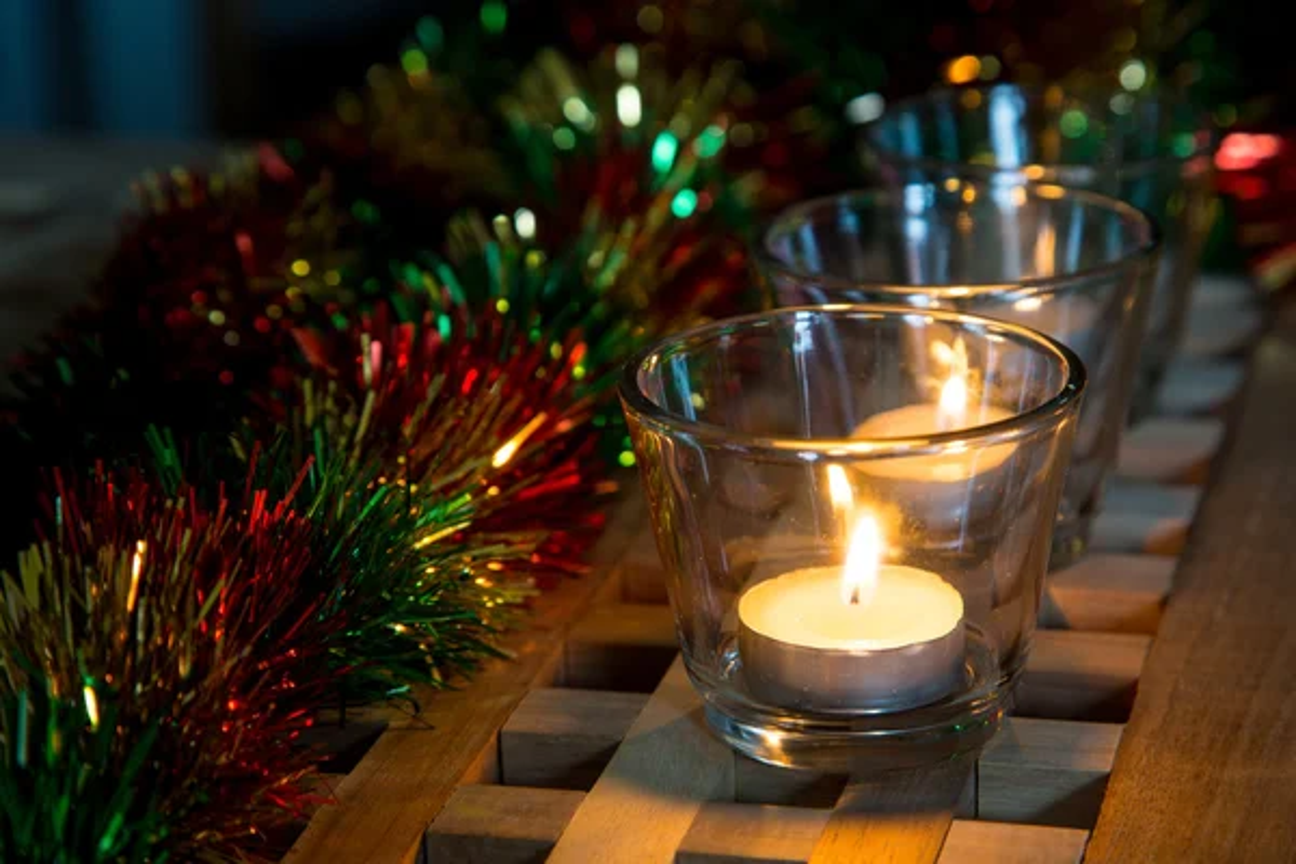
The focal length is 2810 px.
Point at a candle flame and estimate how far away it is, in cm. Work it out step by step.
Position in the image: (953, 392)
Edge pixels: (949, 430), (960, 338)
Size in the image = √((960 - 949)² + (430 - 338)²) = 93 px
Actual size ≈ 1.7 cm
Distance = focal length · actual size / size in the image = 2810 · 1.7 / 93 = 51.4 cm
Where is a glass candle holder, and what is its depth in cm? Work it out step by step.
Position in the image: (854, 521)
Edge pixels: (854, 309), (854, 767)
Size in the image = 767 - 309 = 458 px
Actual size ≈ 7.9 cm
Distance = focal length · actual size / size in the image = 2810 · 7.9 / 458 = 48.5 cm
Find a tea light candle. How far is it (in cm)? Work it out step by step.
Position in the image: (852, 633)
Edge pixels: (739, 640), (962, 627)
Size in the image = √((962 - 739)² + (640 - 627)²) = 223 px
Actual size ≈ 3.8 cm
Distance = focal length · actual size / size in the image = 2810 · 3.8 / 223 = 47.9 cm
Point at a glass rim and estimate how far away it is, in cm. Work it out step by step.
Position in the image: (856, 446)
Edge pixels: (618, 389), (1085, 385)
Size in the image = √((1085 - 618)² + (389 - 385)²) = 467 px
Actual size ≈ 7.7 cm
Distance = focal length · actual size / size in the image = 2810 · 7.7 / 467 = 46.3 cm
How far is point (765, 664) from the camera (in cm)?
48.0
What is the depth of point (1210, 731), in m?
0.49
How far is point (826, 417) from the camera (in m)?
0.54
